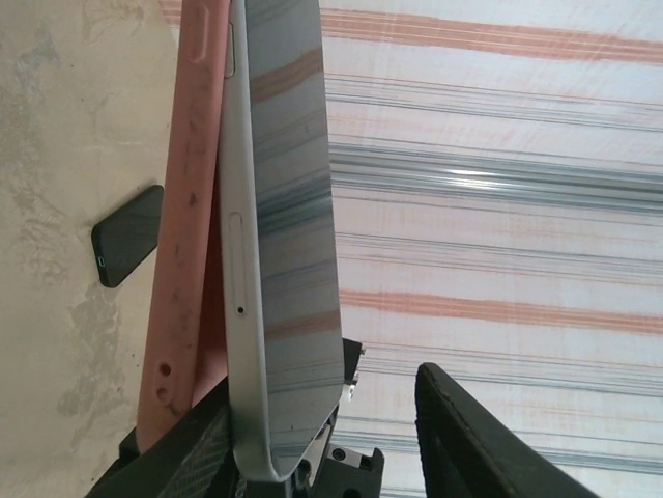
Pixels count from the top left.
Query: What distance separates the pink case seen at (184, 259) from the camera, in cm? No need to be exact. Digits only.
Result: 8
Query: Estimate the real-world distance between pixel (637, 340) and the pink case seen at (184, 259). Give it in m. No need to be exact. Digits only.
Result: 0.86
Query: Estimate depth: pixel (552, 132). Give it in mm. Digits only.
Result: 659
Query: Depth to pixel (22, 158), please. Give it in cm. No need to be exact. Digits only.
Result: 30
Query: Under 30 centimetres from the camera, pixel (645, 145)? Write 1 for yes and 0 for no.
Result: 0
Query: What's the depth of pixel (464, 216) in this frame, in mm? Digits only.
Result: 766
